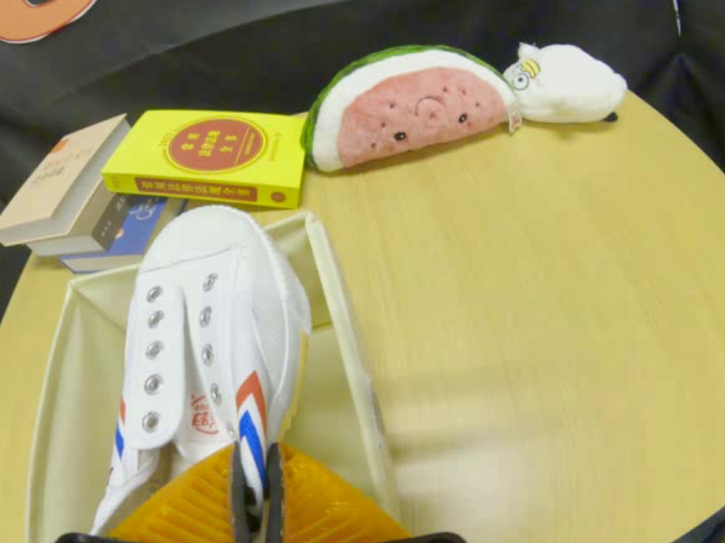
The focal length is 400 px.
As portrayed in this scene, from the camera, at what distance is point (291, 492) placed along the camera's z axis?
0.106 m

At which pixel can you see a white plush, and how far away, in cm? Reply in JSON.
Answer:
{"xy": [570, 83], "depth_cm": 44.5}

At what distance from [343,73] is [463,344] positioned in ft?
1.263

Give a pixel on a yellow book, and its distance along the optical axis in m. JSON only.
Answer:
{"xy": [209, 158], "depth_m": 0.459}

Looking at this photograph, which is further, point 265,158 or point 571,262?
point 265,158

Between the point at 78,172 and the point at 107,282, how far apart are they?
316 millimetres

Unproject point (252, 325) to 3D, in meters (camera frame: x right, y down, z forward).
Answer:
(-0.041, 0.023, 0.145)

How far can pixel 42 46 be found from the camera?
454 millimetres

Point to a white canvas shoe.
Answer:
(207, 335)

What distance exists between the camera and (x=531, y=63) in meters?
0.481

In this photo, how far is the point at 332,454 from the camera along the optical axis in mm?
278

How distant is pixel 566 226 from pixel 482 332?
0.184 m

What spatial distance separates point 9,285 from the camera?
27.48 inches

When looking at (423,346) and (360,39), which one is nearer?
(423,346)

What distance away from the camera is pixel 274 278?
156 mm

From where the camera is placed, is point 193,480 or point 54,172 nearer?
point 193,480

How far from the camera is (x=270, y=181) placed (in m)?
0.453

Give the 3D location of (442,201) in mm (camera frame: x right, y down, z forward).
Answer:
(98, -94, 468)

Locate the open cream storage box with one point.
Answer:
(345, 322)

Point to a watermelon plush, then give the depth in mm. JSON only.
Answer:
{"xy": [409, 108], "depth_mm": 450}

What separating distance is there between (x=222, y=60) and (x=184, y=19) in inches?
4.78

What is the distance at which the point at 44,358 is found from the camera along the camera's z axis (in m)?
0.390
